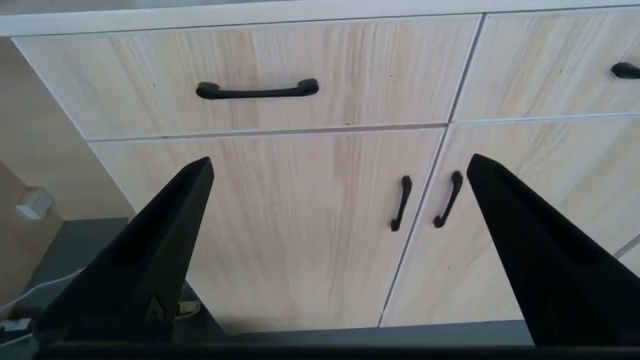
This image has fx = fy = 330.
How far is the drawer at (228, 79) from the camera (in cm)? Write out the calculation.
Actual size: about 46.4 cm
Edge pixels: (49, 89), (461, 68)
Size in the image = sqrt((461 - 49)^2 + (89 - 68)^2) = 413 px
Distance = focal length * actual size / size in the image = 330 * 46.4 / 413 = 37.1 cm
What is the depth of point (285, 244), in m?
0.640
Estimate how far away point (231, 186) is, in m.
0.519
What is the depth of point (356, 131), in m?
0.445
